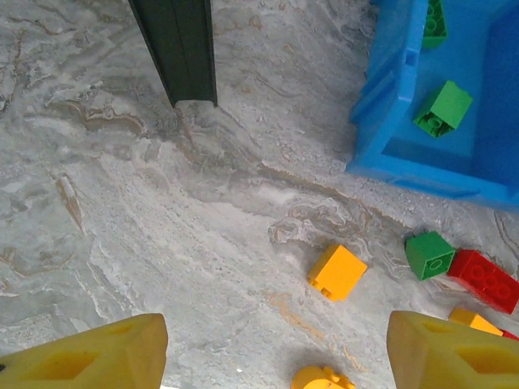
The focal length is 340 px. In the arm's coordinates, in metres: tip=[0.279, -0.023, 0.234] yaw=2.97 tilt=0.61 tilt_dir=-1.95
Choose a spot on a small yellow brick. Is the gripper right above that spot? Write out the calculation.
Small yellow brick: pixel (338, 270)
Where the gripper would land: (242, 279)
Offset right in the image ~ 0.081 m
Offset up in the image ~ 0.008 m
Image right, in the arm's axes = (cos(yaw), sin(yaw)) = (cos(2.97), sin(2.97)) = (-0.985, 0.171)
Image up, in the arm's axes = (-sin(yaw), cos(yaw)) = (-0.171, -0.985)
Move = offset right * image right + offset up * image up = 0.081 * (-0.985, 0.171) + 0.008 * (-0.171, -0.985) = (-0.081, 0.006) m
Target = tip + move = (0.279, -0.023) + (-0.081, 0.006) = (0.198, -0.017) m
Distance to move = sqrt((-0.081)**2 + 0.006**2) = 0.081 m
Lined up (within 0.02 m)? 0.081 >= 0.02, so no
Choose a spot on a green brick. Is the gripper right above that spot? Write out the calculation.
Green brick: pixel (429, 253)
Where the gripper would land: (242, 279)
Offset right in the image ~ 0.170 m
Offset up in the image ~ 0.022 m
Image right, in the arm's axes = (cos(yaw), sin(yaw)) = (cos(2.97), sin(2.97)) = (-0.985, 0.171)
Image up, in the arm's axes = (-sin(yaw), cos(yaw)) = (-0.171, -0.985)
Move = offset right * image right + offset up * image up = 0.170 * (-0.985, 0.171) + 0.022 * (-0.171, -0.985) = (-0.171, 0.007) m
Target = tip + move = (0.279, -0.023) + (-0.171, 0.007) = (0.108, -0.016) m
Distance to move = sqrt((-0.171)**2 + 0.007**2) = 0.171 m
Lined up (within 0.02 m)? 0.171 >= 0.02, so no
